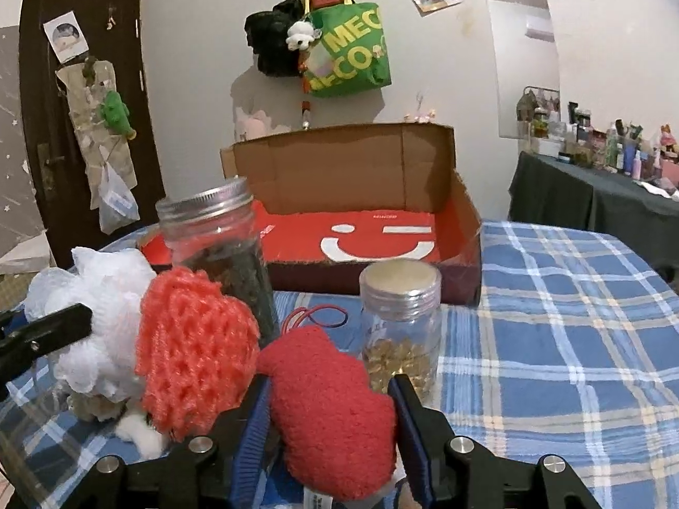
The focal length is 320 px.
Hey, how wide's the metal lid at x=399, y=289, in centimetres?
Something like 3.8 centimetres.

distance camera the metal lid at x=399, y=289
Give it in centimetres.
Somewhere near 14.2 centimetres.

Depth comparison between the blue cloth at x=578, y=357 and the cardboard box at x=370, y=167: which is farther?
It's the cardboard box.

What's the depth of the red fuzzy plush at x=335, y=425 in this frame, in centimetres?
Approximately 9.6 centimetres.

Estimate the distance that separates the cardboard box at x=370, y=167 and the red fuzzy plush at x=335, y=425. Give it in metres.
Straight line: 0.437 metres.

